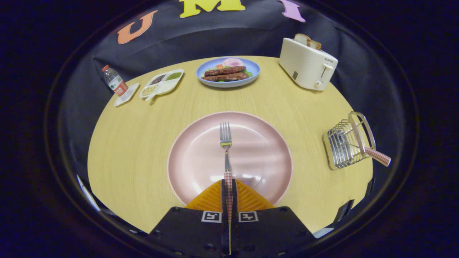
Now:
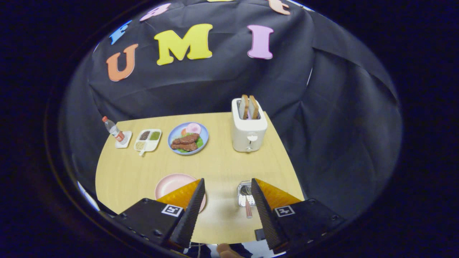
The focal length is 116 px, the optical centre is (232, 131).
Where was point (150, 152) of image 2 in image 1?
[165, 95]
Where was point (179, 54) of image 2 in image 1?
[208, 7]
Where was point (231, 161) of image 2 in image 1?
[299, 98]
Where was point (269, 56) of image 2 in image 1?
[303, 20]
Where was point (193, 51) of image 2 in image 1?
[224, 4]
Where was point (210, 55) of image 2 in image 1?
[243, 8]
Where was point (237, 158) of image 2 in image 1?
[304, 95]
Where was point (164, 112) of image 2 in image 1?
[184, 62]
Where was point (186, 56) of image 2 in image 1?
[216, 8]
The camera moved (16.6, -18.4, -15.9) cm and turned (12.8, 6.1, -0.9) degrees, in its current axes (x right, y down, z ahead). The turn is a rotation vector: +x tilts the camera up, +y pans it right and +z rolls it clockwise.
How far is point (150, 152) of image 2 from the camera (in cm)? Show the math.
In image 1: (165, 95)
Lens distortion: too large to triangulate
Depth by eye: about 45.2 cm
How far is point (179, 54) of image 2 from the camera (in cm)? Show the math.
In image 1: (208, 7)
Lens distortion: too large to triangulate
Depth by eye: about 45.6 cm
